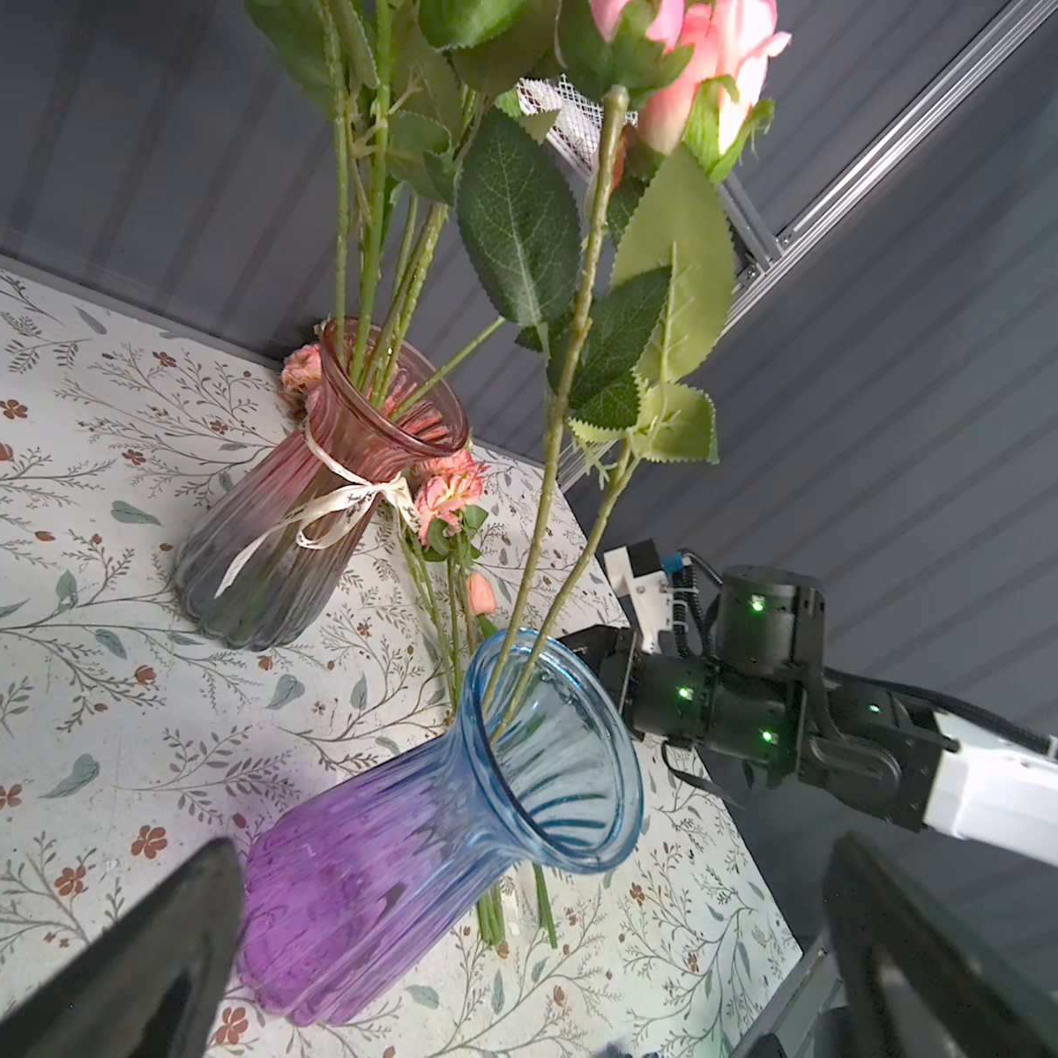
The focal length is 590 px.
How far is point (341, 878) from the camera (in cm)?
27.1
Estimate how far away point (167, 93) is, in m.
0.468
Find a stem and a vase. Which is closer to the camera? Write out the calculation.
Stem: at (618, 93), depth ≈ 18.5 cm
Vase: at (383, 857), depth ≈ 26.2 cm
Depths: 18.5 < 26.2
Closer to the camera: stem
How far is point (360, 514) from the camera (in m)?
0.361
